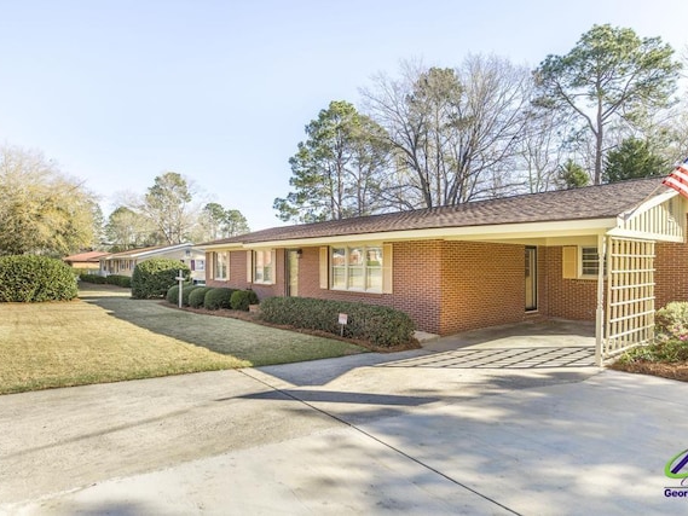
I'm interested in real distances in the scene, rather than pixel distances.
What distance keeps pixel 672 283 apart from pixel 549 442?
829cm

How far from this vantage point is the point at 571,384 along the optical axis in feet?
19.7

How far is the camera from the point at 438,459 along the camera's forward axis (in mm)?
3665

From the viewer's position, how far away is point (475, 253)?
1061 centimetres

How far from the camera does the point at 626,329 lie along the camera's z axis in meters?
8.20

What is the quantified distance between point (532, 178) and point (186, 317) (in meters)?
23.0

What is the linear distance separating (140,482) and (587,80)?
27.6 metres

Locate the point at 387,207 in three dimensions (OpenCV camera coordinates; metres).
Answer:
(2.89, -3.36, 28.13)

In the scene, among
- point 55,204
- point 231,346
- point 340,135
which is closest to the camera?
point 231,346

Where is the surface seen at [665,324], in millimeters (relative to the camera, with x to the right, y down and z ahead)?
(6910, 1428, 9047)

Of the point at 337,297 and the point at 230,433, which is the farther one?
the point at 337,297

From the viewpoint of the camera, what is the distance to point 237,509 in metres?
2.94

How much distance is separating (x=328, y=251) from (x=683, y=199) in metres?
9.09

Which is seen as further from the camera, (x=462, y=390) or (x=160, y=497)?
(x=462, y=390)

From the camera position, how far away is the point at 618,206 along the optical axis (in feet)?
24.1

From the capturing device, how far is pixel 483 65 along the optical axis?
2403 cm

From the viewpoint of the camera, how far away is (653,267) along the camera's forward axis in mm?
9329

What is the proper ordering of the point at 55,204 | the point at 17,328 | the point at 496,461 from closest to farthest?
the point at 496,461 → the point at 17,328 → the point at 55,204

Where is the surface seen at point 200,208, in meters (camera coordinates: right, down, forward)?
(-17.24, -5.95, 51.44)

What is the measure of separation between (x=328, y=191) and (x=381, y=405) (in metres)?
28.7

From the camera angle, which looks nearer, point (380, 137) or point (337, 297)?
point (337, 297)

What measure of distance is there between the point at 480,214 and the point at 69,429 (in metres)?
8.62

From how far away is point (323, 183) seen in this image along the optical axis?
1291 inches
